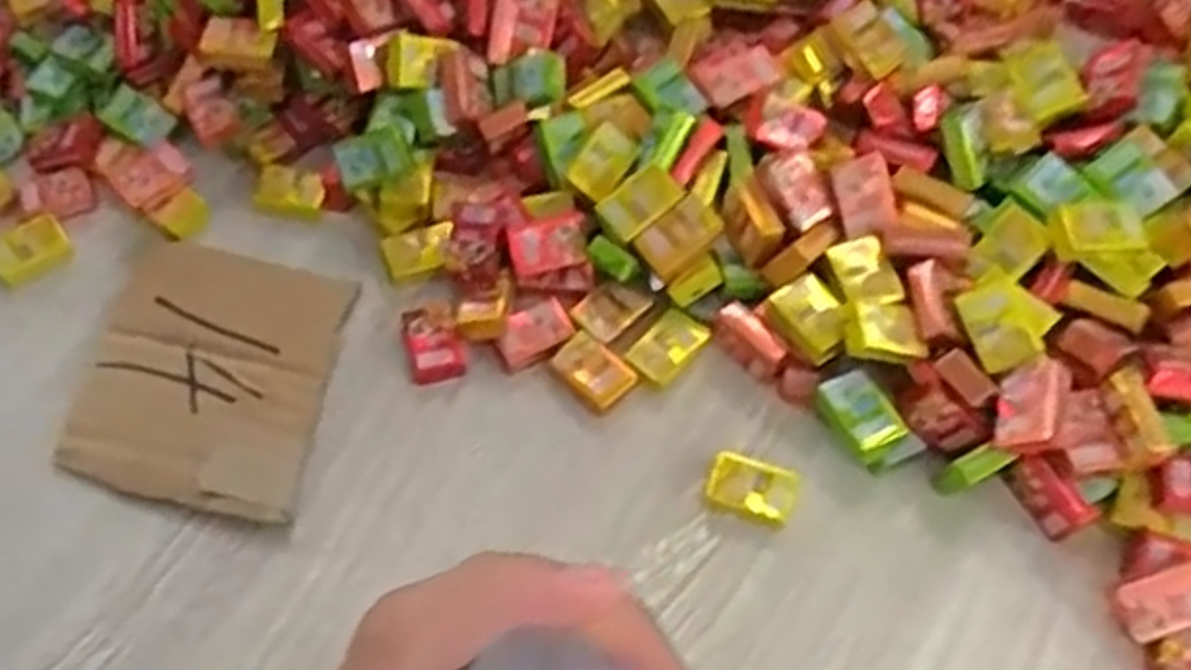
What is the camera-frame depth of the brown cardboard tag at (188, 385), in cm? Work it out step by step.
Edge pixels: (243, 255), (169, 505)
True size across the view ≈ 8.7 cm
Apparent size = √((243 - 169)² + (505 - 255)²) = 261 px
Focal length ≈ 1130 px
Distance from the camera = focal length · true size / apparent size = 1130 · 8.7 / 261 = 37.7 cm
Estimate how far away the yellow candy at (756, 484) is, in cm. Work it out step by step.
Edge pixels: (707, 472), (796, 501)
True size across the view ≈ 2.9 cm
Apparent size = √((796 - 707)² + (501 - 472)²) = 94 px
Distance from the camera = focal length · true size / apparent size = 1130 · 2.9 / 94 = 34.9 cm
